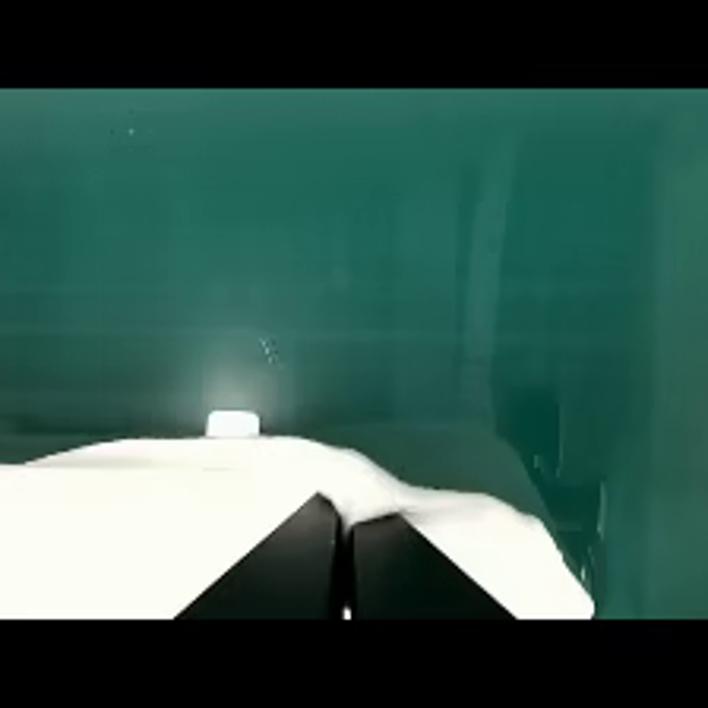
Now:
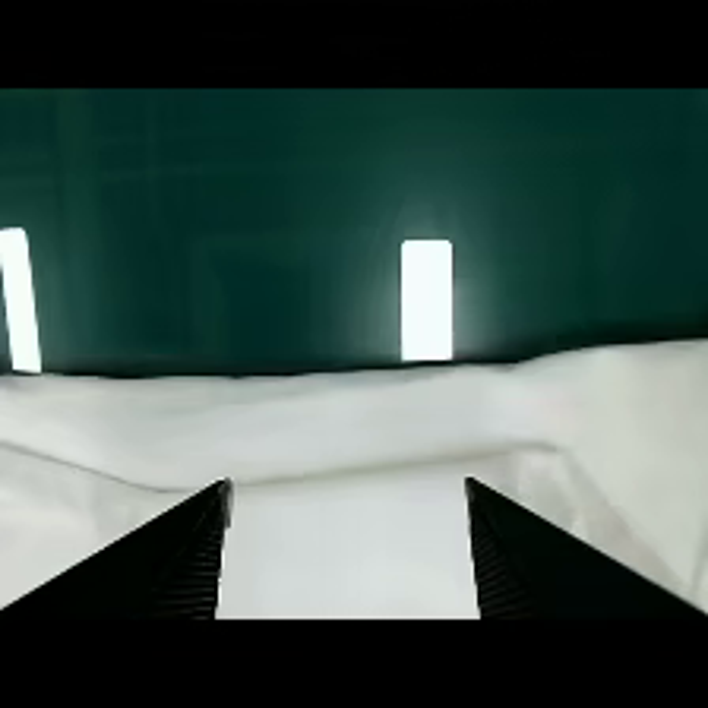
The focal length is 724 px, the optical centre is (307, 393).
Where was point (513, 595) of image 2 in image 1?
on the gripper
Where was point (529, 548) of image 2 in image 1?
on the gripper
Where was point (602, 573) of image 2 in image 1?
on the gripper
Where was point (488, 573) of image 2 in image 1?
on the gripper
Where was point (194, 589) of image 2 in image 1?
on the gripper
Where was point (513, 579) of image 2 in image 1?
on the gripper
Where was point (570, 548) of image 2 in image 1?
on the gripper
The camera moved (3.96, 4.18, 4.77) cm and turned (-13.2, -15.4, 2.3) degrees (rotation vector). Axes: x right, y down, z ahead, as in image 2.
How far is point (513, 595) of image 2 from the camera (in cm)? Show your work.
In image 1: it moves with the camera, so can't triangulate
Depth ≈ 13.2 cm
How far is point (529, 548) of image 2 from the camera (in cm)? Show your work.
In image 1: it moves with the camera, so can't triangulate
Depth ≈ 12.6 cm
